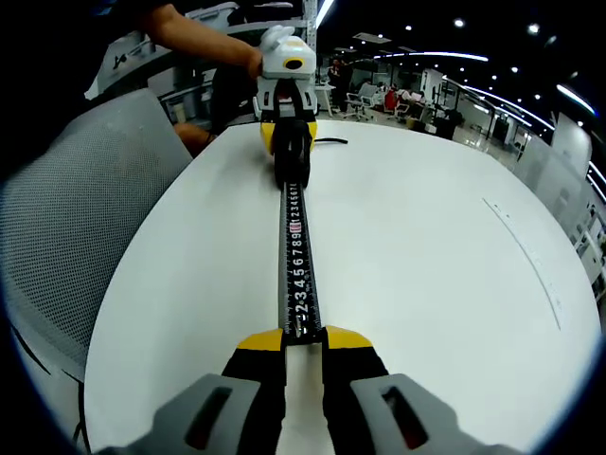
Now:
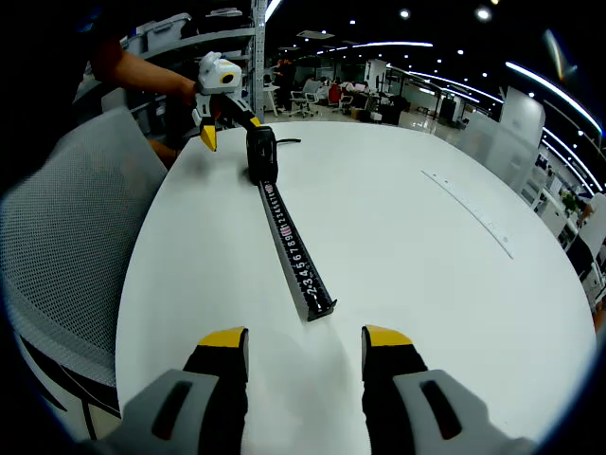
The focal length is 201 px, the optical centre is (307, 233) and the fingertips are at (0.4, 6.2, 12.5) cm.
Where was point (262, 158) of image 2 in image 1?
[289, 154]
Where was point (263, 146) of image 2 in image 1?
[291, 139]
